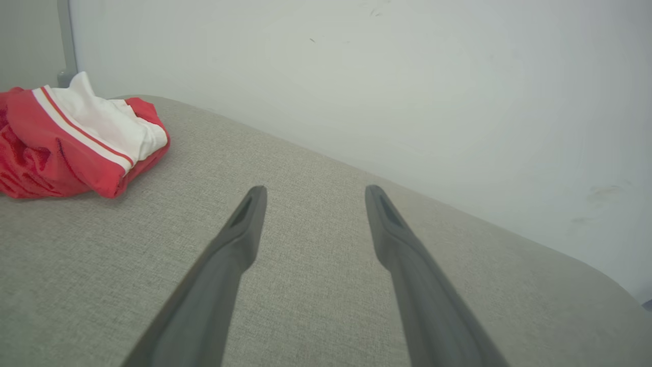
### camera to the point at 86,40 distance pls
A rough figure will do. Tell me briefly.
It's about 61 centimetres away.

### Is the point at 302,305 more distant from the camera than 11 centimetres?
Yes

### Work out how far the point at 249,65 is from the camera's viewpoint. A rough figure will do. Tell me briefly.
Around 59 centimetres.

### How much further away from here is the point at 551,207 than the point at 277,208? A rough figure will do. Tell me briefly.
By about 36 centimetres.

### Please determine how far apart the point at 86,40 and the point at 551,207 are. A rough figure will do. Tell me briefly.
Just about 132 centimetres.

